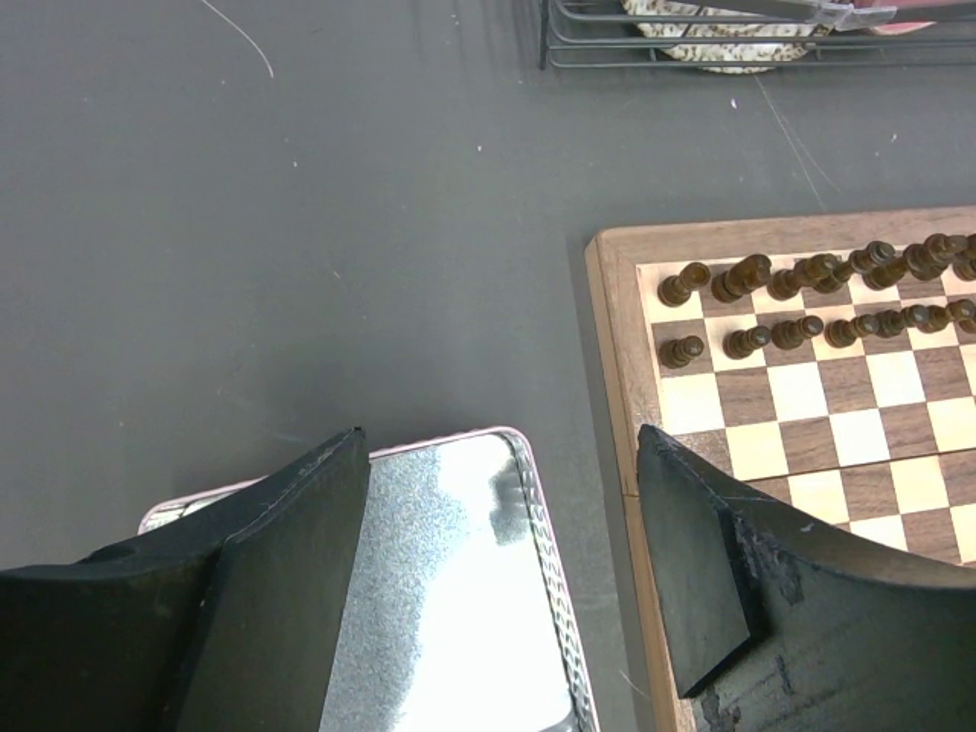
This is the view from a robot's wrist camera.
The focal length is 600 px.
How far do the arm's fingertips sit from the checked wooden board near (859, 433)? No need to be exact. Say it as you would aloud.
ten inches
